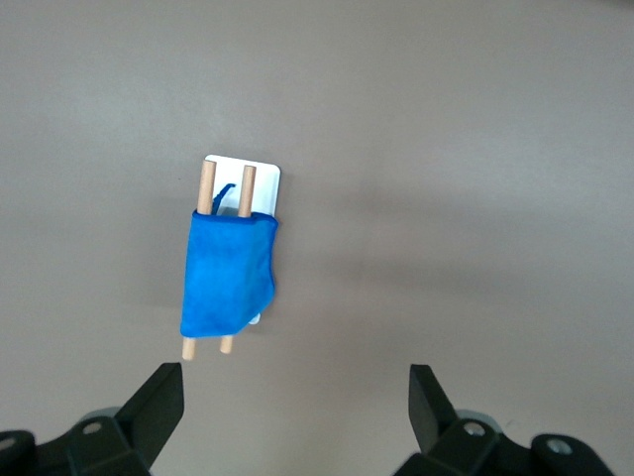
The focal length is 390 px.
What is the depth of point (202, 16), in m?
0.511
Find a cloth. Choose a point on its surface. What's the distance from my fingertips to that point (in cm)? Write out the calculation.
Where the fingertips would meet: at (296, 387), depth ≈ 16.4 cm
Cloth: at (230, 285), depth ≈ 46.6 cm
Forward = object depth - fingertip depth = 46.6 - 16.4 = 30.2 cm
Right of the fingertips ≈ -9.9 cm
Down from the fingertips ≈ -1.0 cm
Total distance = sqrt(forward^2 + right^2 + down^2) = sqrt(30.2^2 + (-9.9)^2 + (-1.0)^2) = 31.8 cm
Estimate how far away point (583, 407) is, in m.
0.657
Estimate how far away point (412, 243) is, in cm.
58.6
